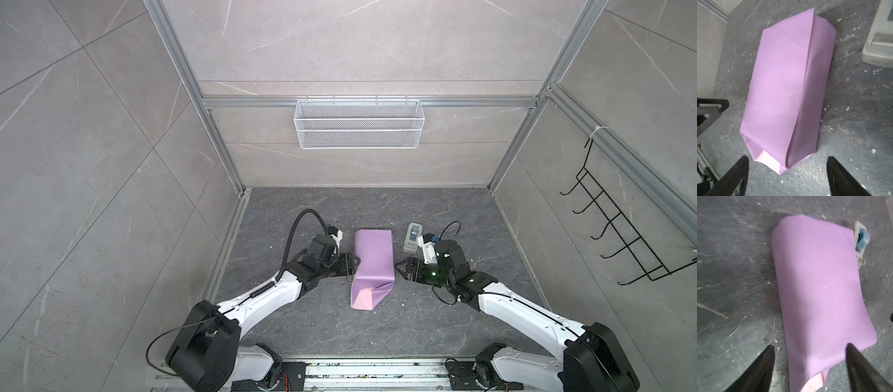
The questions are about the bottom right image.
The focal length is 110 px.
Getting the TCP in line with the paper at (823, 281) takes 2.0 cm right and 2.7 cm up.
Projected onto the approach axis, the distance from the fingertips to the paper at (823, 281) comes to 8.2 cm.
